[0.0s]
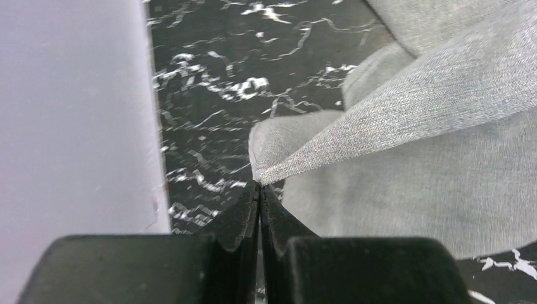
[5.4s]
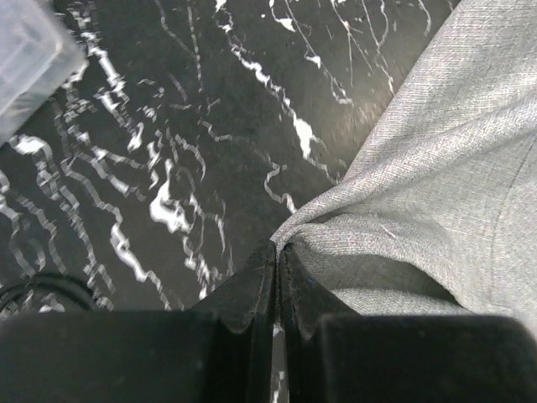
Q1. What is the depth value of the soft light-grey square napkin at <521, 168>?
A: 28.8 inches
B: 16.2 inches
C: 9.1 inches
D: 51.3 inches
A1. C: 9.1 inches

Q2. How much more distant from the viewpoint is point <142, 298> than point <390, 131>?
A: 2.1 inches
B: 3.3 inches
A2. B: 3.3 inches

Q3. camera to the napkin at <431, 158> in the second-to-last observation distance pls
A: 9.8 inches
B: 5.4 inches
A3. A: 9.8 inches

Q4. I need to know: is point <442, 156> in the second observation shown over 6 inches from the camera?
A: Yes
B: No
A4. A: Yes

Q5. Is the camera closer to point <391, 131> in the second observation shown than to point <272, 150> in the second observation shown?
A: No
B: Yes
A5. B: Yes

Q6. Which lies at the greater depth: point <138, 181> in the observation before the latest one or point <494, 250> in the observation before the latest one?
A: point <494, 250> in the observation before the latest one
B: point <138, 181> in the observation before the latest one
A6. B: point <138, 181> in the observation before the latest one

